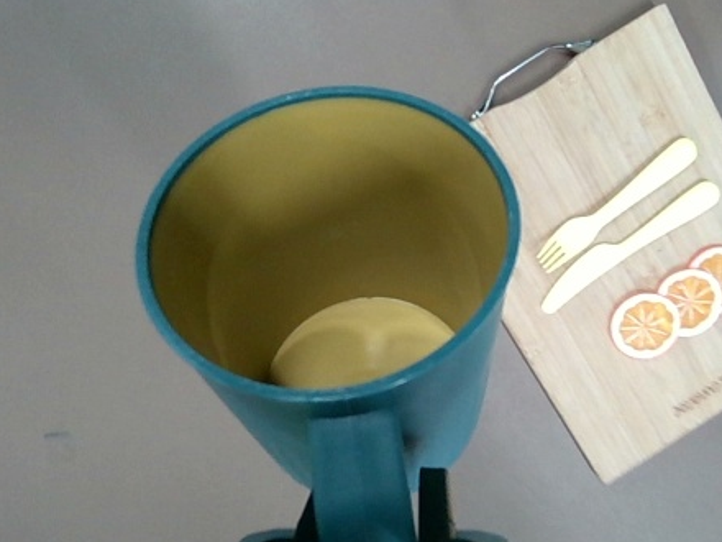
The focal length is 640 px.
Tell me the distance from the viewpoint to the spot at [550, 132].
494 millimeters
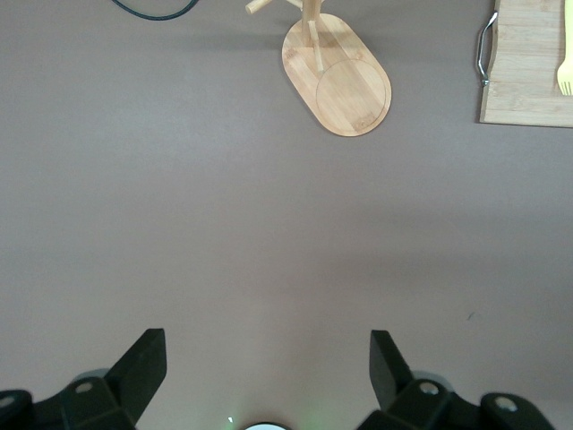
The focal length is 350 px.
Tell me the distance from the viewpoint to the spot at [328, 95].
594 millimeters
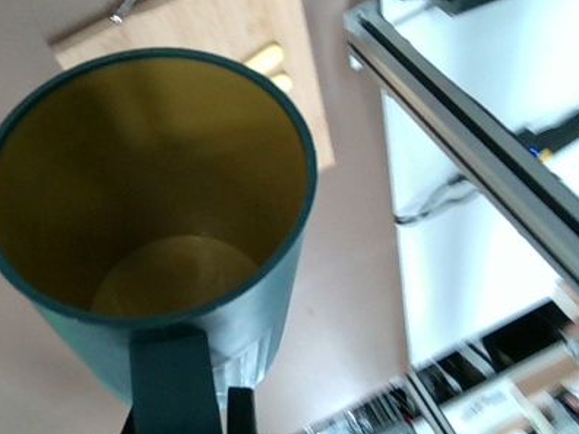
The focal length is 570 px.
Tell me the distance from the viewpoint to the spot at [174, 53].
150 millimeters
